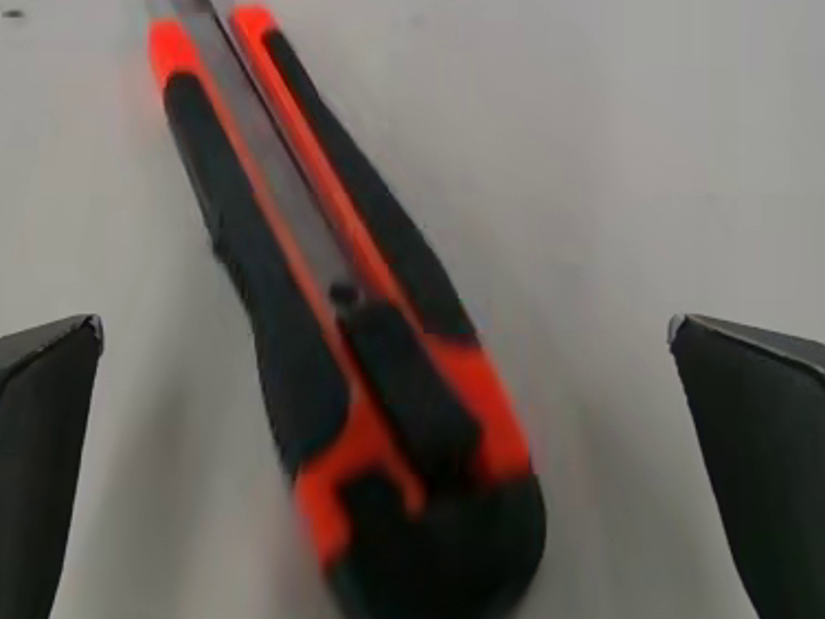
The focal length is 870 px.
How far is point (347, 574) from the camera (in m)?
0.116
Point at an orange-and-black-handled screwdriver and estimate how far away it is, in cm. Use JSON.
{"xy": [398, 435], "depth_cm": 12.2}
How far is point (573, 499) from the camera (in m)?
0.133
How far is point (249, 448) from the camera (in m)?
0.133
